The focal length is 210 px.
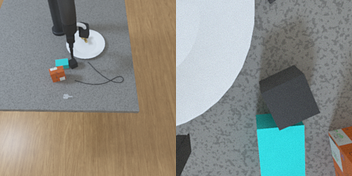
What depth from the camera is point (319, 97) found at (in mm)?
201

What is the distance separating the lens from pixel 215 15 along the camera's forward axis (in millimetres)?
164

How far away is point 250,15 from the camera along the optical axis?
6.26 inches

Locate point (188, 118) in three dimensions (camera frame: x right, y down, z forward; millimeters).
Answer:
(-68, 27, 180)

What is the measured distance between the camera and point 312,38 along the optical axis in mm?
184

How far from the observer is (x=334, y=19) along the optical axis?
0.181 metres

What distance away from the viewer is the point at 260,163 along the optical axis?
18.4cm

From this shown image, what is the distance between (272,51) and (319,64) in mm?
45

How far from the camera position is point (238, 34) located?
164 mm

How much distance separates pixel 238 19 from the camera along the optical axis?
0.161m

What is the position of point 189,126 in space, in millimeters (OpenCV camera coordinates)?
(-74, 38, 200)

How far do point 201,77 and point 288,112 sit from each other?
79 millimetres

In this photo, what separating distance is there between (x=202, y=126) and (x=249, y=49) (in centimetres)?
8.9

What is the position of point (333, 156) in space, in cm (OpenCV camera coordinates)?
(7.1, 7.1, 21.8)

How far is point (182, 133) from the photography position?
0.663 ft
